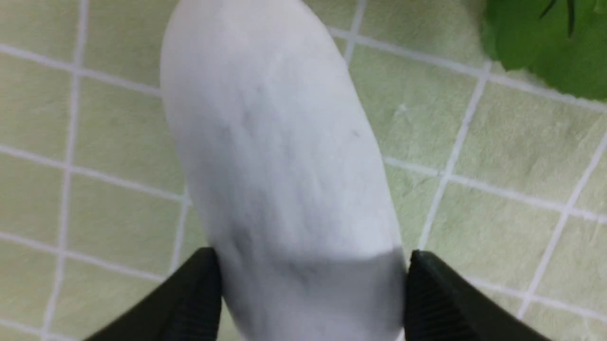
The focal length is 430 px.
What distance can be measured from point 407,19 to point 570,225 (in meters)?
0.09

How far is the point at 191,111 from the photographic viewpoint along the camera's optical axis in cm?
9.7

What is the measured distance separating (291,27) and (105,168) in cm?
10.0

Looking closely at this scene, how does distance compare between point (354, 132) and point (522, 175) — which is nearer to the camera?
point (354, 132)

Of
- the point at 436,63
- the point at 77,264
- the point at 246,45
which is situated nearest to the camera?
the point at 246,45

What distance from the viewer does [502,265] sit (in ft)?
0.53

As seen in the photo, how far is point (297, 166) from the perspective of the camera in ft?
0.32

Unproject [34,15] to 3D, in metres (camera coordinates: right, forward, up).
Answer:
(-0.091, 0.144, 0.054)

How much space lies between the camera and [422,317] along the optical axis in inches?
4.02

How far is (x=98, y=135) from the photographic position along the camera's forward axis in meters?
0.15

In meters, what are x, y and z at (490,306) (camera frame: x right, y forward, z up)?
(0.037, 0.086, -0.026)

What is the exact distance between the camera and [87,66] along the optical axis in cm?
14.8

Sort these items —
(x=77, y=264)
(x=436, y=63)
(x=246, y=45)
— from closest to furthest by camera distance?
1. (x=246, y=45)
2. (x=436, y=63)
3. (x=77, y=264)

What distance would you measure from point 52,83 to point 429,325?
144 millimetres

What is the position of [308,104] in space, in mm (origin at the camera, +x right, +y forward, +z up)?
(1, 94, 16)

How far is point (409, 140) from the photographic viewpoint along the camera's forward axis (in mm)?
151

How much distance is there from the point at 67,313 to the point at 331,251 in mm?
131

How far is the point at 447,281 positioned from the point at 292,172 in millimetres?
42

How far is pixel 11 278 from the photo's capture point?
0.17 m

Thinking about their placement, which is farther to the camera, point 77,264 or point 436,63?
point 77,264

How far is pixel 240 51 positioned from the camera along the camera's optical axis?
0.299 feet

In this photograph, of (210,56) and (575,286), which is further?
(575,286)

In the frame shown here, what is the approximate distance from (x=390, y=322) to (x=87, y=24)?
5.25 inches
